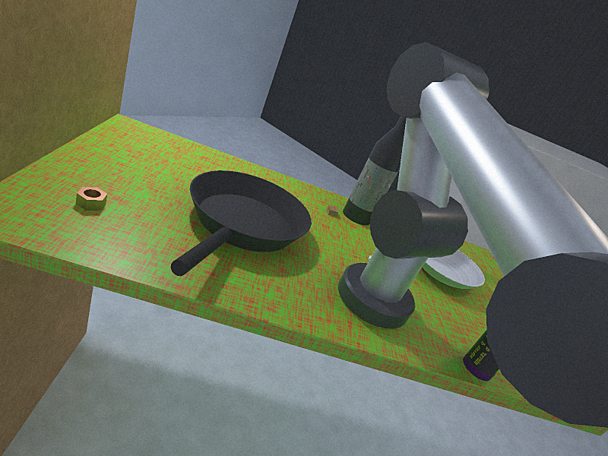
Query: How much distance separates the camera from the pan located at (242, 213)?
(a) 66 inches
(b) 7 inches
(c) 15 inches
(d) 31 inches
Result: d
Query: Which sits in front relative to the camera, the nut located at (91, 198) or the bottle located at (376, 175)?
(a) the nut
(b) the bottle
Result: a
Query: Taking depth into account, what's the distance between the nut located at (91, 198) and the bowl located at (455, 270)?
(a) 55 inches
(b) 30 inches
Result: b
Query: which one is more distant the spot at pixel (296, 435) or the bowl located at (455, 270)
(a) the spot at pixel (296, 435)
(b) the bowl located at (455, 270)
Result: a
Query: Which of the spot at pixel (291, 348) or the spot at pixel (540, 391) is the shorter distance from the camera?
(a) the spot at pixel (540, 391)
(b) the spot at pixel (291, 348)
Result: a
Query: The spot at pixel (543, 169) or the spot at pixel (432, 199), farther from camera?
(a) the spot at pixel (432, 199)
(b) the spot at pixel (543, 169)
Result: a
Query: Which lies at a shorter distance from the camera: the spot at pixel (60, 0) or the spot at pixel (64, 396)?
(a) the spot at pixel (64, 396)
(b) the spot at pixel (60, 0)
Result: b
